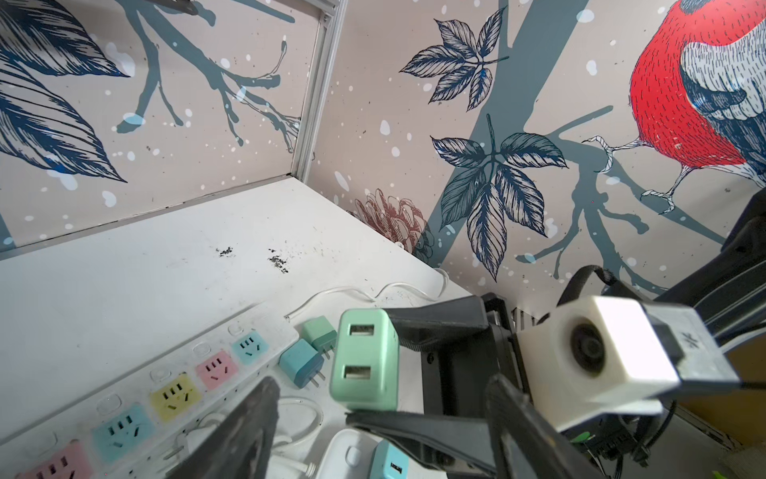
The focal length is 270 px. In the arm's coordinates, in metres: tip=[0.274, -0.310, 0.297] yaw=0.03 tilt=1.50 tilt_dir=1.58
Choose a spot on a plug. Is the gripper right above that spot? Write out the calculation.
Plug: pixel (364, 360)
Going straight down, the gripper lands: below the picture
Error right in the picture ≈ 0.000 m
Error up in the picture ≈ 0.024 m
Picture right, in the arm's axes = (cos(yaw), sin(yaw)) = (cos(0.03), sin(0.03)) = (1.000, 0.030)
Picture up, in the arm's axes = (-sin(yaw), cos(yaw)) = (-0.030, 1.000)
Move = error right × picture right + error up × picture up = 0.000 × (1.000, 0.030) + 0.024 × (-0.030, 1.000) = (-0.001, 0.024) m
Target = tip + move = (0.274, -0.310) + (-0.001, 0.024) = (0.273, -0.286) m
Length of the move = √((-0.001)² + 0.024²) = 0.024 m
Lined up (within 0.02 m)? 0.024 ≥ 0.02, so no
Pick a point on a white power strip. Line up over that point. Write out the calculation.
White power strip: pixel (252, 320)
Going straight down, the gripper lands: below the picture
Error right in the picture ≈ -0.101 m
Error up in the picture ≈ 0.213 m
Picture right, in the arm's axes = (cos(yaw), sin(yaw)) = (cos(0.03), sin(0.03)) = (1.000, 0.030)
Picture up, in the arm's axes = (-sin(yaw), cos(yaw)) = (-0.030, 1.000)
Move = error right × picture right + error up × picture up = -0.101 × (1.000, 0.030) + 0.213 × (-0.030, 1.000) = (-0.107, 0.210) m
Target = tip + move = (0.274, -0.310) + (-0.107, 0.210) = (0.167, -0.100) m
Length of the move = √((-0.107)² + 0.210²) = 0.236 m
Lined up before moving (within 0.02 m)? 0.236 ≥ 0.02, so no
